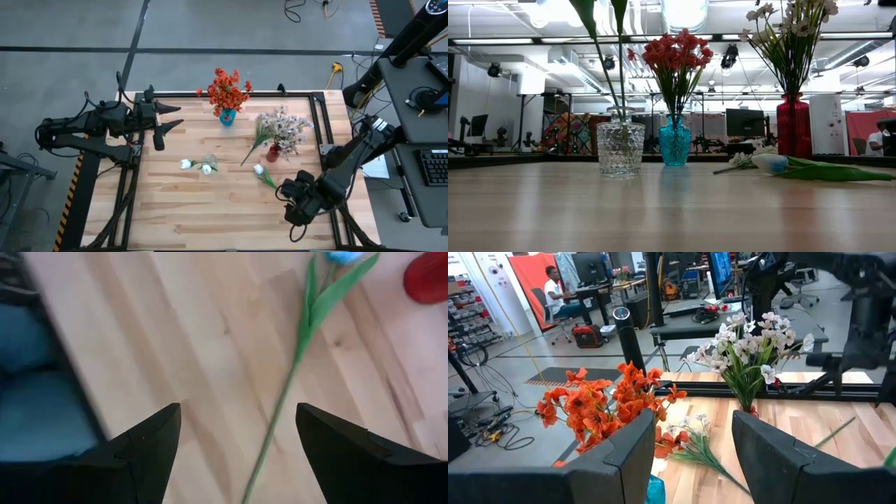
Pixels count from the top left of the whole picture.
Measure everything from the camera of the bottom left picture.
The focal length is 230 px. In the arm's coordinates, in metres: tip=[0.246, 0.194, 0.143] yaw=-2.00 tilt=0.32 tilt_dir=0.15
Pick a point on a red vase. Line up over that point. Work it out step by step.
Red vase: at (427, 277)
Going straight down, the gripper lands at: (256, 380)
Error right in the picture ≈ 0.151 m
Error up in the picture ≈ 0.096 m
Picture right, in the arm's axes = (cos(yaw), sin(yaw)) = (cos(-2.00), sin(-2.00)) = (-0.416, -0.909)
Picture up, in the arm's axes = (-sin(yaw), cos(yaw)) = (0.909, -0.416)
Move = error right × picture right + error up × picture up = 0.151 × (-0.416, -0.909) + 0.096 × (0.909, -0.416) = (0.024, -0.177) m
New position = tip + move = (0.246, 0.194) + (0.024, -0.177) = (0.270, 0.017) m
Distance to move = √(0.024² + (-0.177)²) = 0.179 m
Lined up before moving (within 0.02 m)? 0.179 ≥ 0.02, so no
